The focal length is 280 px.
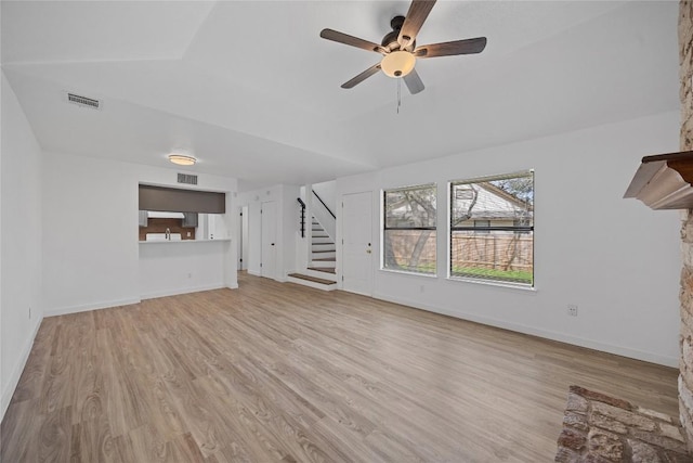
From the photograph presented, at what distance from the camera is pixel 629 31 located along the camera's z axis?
7.15ft

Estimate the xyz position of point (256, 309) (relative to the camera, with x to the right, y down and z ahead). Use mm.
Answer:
(-1492, 1286, 4621)

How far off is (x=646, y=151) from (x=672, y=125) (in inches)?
10.7

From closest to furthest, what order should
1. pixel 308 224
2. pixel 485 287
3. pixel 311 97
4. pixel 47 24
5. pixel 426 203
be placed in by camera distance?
pixel 47 24 < pixel 311 97 < pixel 485 287 < pixel 426 203 < pixel 308 224

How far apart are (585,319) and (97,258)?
6917mm

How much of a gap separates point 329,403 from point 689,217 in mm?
2445

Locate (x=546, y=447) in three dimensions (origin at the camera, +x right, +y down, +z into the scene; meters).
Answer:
(1.21, 1.31, 1.70)

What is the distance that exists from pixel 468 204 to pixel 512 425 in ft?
10.0

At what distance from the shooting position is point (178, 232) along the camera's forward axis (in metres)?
7.19

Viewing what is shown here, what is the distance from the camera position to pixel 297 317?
13.9ft

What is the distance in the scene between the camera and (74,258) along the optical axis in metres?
4.36

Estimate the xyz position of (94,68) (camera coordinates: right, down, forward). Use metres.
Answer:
(-1.97, -1.27, 2.20)

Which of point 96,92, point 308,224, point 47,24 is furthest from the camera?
point 308,224

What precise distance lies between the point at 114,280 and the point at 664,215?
24.2 ft

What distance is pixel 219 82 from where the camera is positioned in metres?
2.71

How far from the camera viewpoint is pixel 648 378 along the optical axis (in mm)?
2514

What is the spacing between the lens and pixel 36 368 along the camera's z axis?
8.64 ft

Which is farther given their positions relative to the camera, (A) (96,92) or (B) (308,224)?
(B) (308,224)

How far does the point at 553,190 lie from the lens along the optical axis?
134 inches

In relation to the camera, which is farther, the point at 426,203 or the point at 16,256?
the point at 426,203

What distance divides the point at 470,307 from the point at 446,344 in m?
1.10

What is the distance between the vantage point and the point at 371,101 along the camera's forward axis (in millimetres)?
3365

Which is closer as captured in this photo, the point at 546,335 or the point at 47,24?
the point at 47,24
